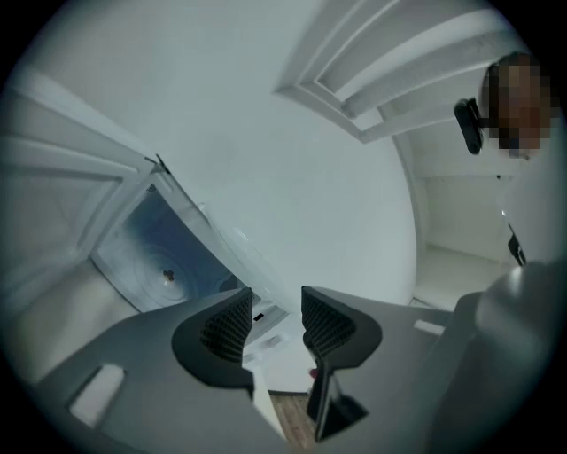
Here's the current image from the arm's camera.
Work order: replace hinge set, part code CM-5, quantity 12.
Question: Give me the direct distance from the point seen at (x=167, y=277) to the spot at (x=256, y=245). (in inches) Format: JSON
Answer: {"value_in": 13.6}

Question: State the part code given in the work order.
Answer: The part code in the work order is CM-5.

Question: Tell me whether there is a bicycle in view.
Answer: No, there is no bicycle in view.

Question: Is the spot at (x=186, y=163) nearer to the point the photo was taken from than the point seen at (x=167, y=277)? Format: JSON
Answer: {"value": false}

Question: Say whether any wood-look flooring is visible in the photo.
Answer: Yes, a small patch.

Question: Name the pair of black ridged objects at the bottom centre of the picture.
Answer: Gripper fingers

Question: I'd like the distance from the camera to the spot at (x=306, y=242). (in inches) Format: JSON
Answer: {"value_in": 25.3}

